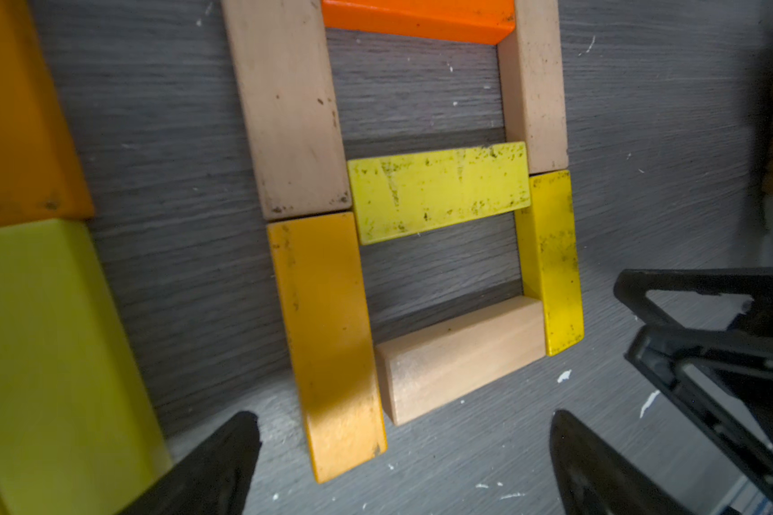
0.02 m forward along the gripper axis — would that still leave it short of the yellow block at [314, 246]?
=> yes
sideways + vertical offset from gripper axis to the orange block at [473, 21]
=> right by 0.033 m; up by 0.115 m
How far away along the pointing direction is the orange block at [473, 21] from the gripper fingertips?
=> approx. 0.094 m
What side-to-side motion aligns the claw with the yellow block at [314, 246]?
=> left by 0.028 m
